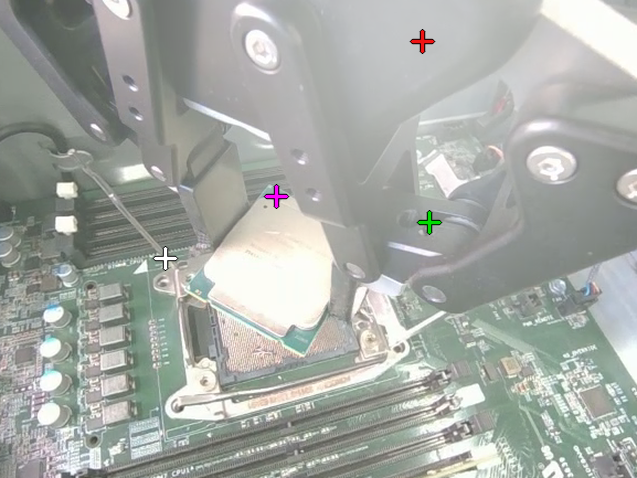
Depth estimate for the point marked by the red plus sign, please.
56 millimeters
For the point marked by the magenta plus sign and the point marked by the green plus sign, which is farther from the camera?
the point marked by the magenta plus sign
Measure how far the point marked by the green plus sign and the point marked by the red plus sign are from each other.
55 millimeters
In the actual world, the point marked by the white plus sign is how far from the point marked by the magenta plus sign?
64 millimeters
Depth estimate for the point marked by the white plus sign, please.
191 millimeters
